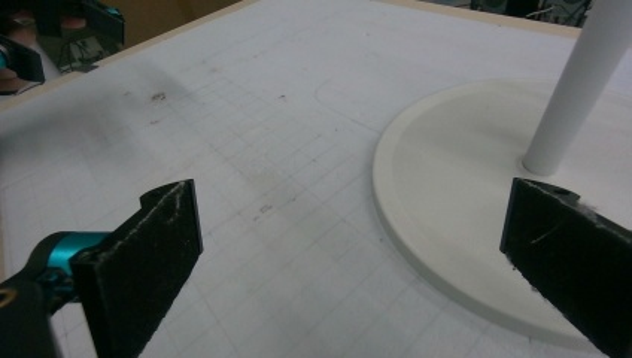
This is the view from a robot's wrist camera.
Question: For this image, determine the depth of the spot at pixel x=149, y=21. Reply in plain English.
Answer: From where the picture was taken, the spot at pixel x=149, y=21 is about 63.9 inches away.

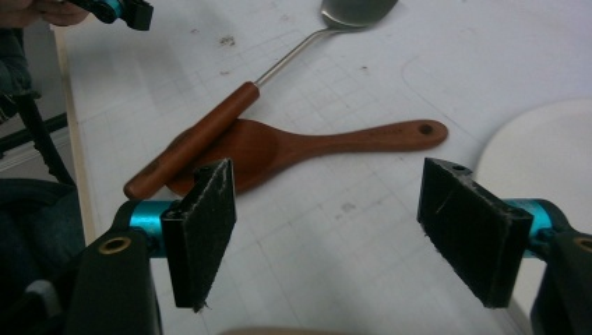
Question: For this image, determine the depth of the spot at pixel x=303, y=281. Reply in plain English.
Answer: From where the picture was taken, the spot at pixel x=303, y=281 is about 7.2 inches away.

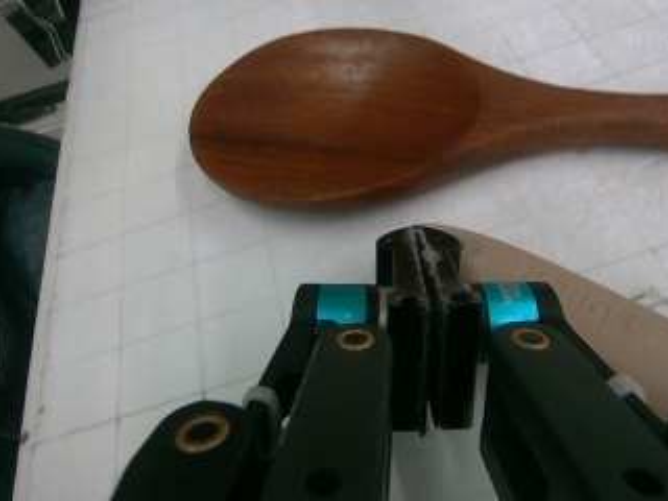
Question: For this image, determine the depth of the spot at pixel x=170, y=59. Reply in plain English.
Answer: From where the picture was taken, the spot at pixel x=170, y=59 is about 7.7 inches away.

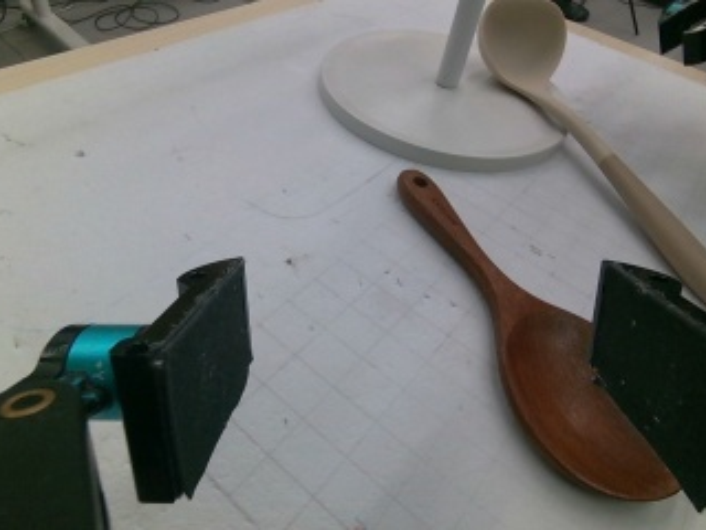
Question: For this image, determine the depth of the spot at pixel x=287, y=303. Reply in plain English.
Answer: From where the picture was taken, the spot at pixel x=287, y=303 is about 9.4 inches away.

